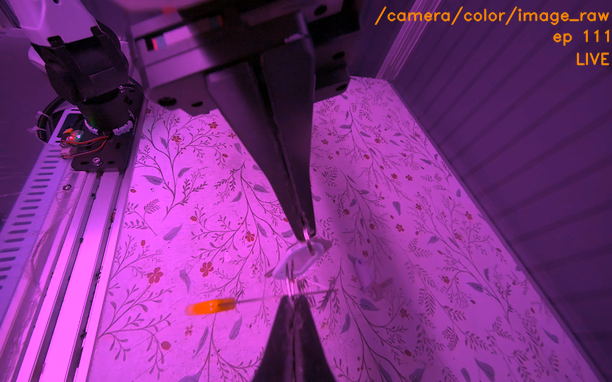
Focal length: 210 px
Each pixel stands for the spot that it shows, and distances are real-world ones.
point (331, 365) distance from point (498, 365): 0.264 metres
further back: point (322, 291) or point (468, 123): point (468, 123)
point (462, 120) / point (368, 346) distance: 0.574 metres
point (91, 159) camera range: 0.343 metres
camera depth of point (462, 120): 0.568 metres
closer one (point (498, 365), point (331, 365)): point (331, 365)
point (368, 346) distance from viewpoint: 0.297 metres
